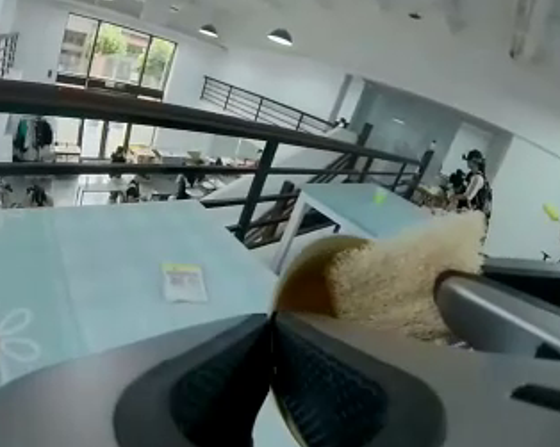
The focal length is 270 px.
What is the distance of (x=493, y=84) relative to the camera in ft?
12.096

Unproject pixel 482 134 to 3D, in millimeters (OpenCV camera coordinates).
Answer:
(4020, -1645, 4443)

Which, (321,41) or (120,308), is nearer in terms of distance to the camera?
(120,308)

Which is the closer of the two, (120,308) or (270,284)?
(120,308)

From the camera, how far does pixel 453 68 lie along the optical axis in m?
3.979

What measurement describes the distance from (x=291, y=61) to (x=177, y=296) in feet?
21.680

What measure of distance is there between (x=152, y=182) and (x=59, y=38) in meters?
3.948

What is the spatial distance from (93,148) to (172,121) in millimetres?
6962

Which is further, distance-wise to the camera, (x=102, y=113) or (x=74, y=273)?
(x=102, y=113)

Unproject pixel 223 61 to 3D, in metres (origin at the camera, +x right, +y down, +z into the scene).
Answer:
(-1.523, -4.402, 6.431)

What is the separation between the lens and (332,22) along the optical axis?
4.891m

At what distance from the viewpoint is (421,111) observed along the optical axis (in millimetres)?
5040

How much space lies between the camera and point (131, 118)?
71.8 cm

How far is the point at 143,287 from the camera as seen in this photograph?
489 millimetres

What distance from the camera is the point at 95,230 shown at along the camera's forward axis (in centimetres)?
55.3

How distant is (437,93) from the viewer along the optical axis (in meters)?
4.311

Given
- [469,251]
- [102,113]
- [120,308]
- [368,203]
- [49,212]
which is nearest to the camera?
[469,251]

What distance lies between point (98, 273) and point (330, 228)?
238.6cm

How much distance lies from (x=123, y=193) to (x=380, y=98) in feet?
19.040

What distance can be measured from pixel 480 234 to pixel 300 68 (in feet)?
21.871

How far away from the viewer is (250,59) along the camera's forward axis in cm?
614.1

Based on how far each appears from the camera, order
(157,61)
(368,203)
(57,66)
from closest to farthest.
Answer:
1. (368,203)
2. (57,66)
3. (157,61)

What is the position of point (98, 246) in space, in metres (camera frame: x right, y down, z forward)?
(-0.391, 0.059, 0.521)
